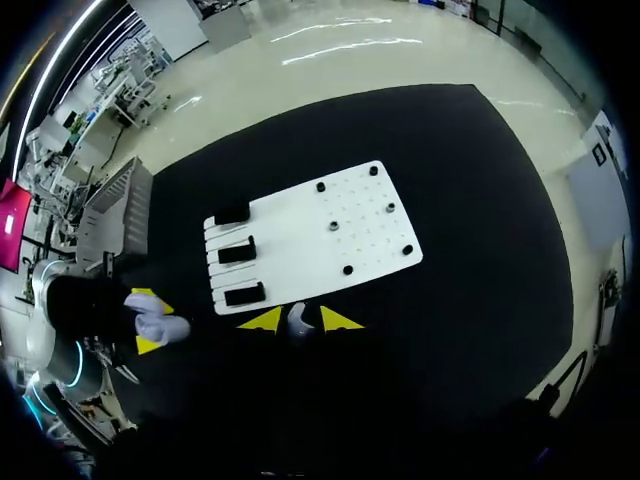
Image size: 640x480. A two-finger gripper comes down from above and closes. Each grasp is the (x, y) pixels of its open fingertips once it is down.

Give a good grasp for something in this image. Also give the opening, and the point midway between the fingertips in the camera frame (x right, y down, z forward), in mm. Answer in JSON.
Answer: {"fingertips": [[240, 241], [245, 268]], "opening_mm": 41, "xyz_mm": [-91, 30, 285]}

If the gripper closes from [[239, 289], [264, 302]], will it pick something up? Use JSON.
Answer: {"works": false, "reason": "too_narrow"}

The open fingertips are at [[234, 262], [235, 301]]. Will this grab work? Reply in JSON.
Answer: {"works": false, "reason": "finger_hits_object"}

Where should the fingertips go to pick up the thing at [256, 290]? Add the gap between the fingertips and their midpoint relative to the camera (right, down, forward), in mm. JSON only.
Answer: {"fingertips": [[249, 280], [254, 310]], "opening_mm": 42, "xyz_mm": [-75, 83, 268]}

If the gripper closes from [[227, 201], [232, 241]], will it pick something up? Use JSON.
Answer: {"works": true}

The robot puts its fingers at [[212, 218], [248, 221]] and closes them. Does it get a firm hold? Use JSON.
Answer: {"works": false, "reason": "finger_hits_object"}

